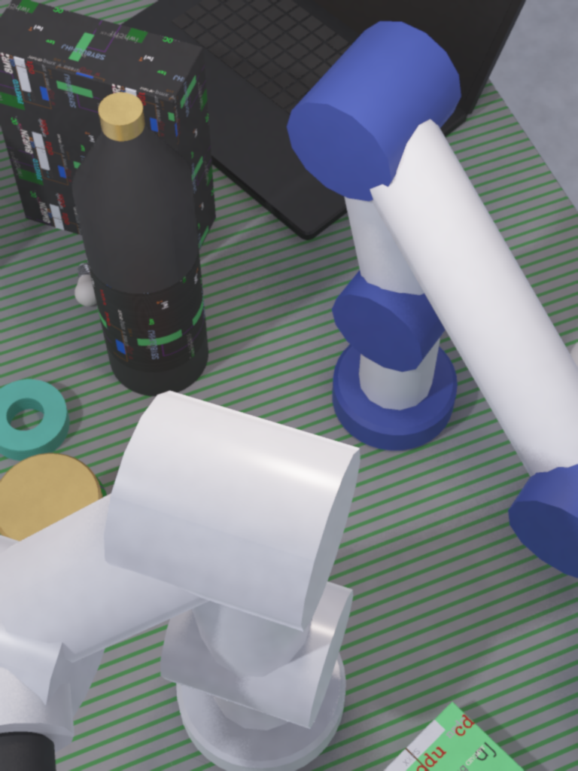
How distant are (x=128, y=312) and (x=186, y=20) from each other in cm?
45.8

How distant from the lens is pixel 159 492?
0.627 meters

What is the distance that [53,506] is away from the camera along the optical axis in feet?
3.155

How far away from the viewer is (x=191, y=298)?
1041mm

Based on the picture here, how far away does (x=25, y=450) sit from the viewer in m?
1.084

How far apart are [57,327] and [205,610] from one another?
502 millimetres

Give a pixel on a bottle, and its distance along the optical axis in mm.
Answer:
[142, 251], 956 mm

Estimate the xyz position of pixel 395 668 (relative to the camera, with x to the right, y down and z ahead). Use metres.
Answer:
(0.082, 0.218, 1.007)

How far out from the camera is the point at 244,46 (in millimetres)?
1332

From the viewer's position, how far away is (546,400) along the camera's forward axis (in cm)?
82.7

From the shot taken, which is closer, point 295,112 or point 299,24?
point 295,112

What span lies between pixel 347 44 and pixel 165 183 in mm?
479

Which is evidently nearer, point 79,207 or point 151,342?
point 79,207

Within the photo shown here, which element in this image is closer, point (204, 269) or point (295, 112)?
point (295, 112)

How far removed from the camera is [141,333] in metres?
1.047

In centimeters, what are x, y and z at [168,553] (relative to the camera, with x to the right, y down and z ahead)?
(-5.9, 8.2, 63.2)

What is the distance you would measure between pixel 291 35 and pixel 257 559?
2.775 ft

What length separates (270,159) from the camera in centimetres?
125.6
